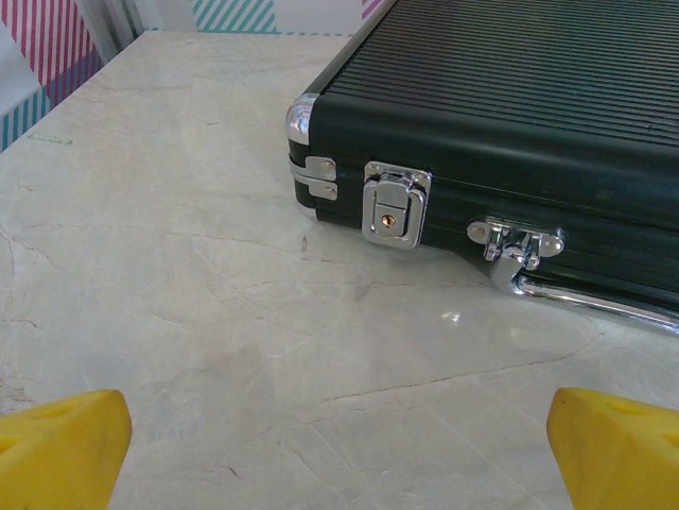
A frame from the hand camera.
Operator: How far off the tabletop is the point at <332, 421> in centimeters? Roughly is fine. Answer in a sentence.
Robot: Its height is 0 cm.
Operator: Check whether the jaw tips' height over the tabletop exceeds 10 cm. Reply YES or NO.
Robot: NO
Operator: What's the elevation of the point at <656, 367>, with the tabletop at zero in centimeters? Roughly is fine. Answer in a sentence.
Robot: It's 0 cm up.
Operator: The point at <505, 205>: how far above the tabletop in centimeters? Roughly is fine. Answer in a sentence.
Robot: It's 5 cm up.
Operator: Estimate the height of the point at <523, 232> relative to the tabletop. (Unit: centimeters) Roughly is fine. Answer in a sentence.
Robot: It's 4 cm up.
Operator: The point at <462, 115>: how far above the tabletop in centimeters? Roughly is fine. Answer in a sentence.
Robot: Its height is 7 cm.
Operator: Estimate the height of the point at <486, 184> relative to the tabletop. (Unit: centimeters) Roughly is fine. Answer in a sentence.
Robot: It's 5 cm up.
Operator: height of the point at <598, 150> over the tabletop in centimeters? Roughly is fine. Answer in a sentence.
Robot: Its height is 7 cm.
